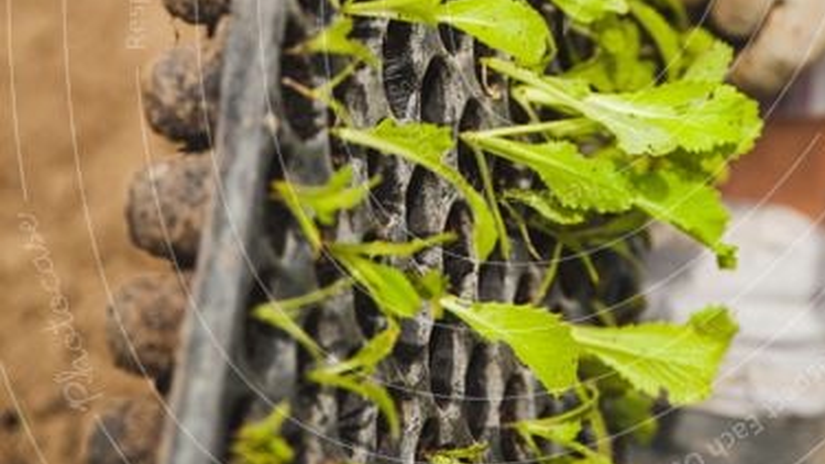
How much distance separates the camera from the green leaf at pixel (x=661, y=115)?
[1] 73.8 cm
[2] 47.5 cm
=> 1
